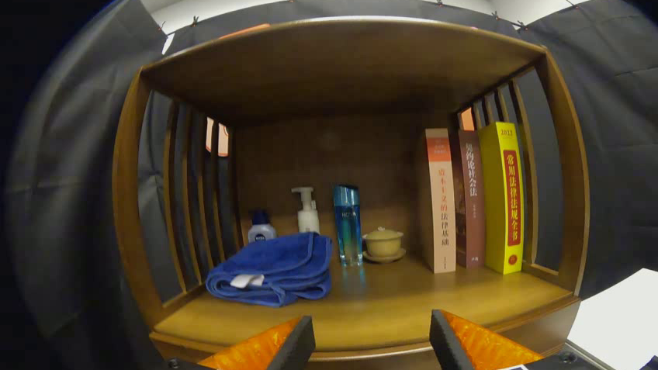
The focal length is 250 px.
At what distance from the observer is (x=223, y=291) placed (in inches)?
12.29

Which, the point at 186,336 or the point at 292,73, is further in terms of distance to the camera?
the point at 292,73

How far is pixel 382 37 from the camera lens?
0.254m

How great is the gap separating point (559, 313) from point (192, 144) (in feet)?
2.006

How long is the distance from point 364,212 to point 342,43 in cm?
39.7

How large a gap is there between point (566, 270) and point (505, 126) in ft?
0.858

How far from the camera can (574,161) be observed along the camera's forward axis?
7.60 inches

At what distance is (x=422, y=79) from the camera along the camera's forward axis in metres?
0.372

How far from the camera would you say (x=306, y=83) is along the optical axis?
38.4 centimetres

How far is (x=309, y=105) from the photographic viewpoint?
0.489 metres

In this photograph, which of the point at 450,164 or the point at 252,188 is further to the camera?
the point at 252,188

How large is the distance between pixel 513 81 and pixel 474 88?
0.086 m

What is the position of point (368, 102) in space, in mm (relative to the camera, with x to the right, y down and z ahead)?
(74, -194, 484)

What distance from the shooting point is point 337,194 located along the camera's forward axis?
1.625 ft

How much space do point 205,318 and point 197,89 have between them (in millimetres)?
378

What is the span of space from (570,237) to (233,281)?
1.453 feet

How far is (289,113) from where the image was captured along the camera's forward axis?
523 millimetres

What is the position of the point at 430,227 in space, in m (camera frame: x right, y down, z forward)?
(0.174, 0.082, 0.407)

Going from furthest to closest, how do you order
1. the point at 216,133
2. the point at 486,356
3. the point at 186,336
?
1. the point at 216,133
2. the point at 186,336
3. the point at 486,356

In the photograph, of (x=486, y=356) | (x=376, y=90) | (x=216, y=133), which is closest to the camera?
(x=486, y=356)

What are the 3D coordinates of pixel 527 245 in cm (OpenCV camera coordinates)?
(30.3, 9.8, 29.3)

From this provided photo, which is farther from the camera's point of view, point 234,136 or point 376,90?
point 234,136

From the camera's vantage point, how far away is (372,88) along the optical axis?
0.418 meters
